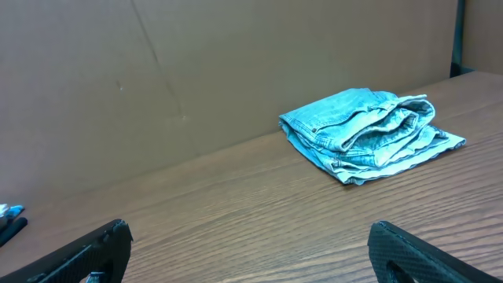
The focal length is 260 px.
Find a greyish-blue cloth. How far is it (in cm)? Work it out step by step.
Pixel: (362, 133)
Edges: (305, 156), (433, 108)
Span in the image = sqrt((433 - 305)^2 + (156 - 108)^2) = 137 px
Real span ≈ 22.3 cm
Distance from the camera = focal length * real span / span in the image = 260 * 22.3 / 137 = 42.3 cm
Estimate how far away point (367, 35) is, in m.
0.561
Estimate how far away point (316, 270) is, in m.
0.278
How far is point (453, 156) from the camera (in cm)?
36.6
